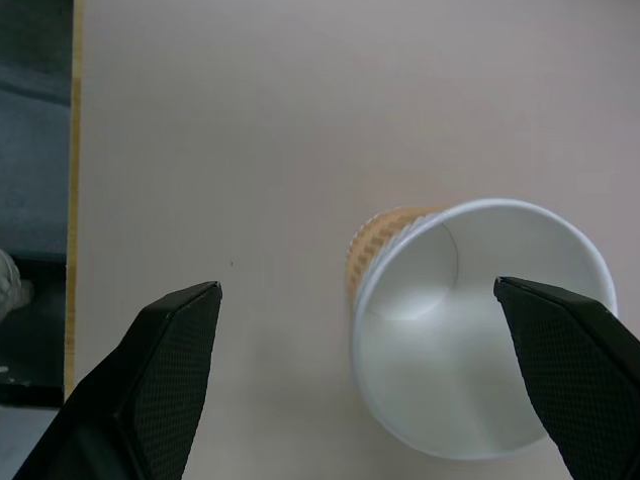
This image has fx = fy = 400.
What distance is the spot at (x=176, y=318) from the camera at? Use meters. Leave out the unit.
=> 0.074
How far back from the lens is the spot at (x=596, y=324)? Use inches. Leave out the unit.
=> 2.8
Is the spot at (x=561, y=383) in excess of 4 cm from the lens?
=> yes
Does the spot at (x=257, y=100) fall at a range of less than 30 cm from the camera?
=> yes
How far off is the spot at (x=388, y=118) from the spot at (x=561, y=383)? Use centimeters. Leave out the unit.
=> 12.9
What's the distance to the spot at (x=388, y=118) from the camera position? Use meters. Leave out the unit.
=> 0.176
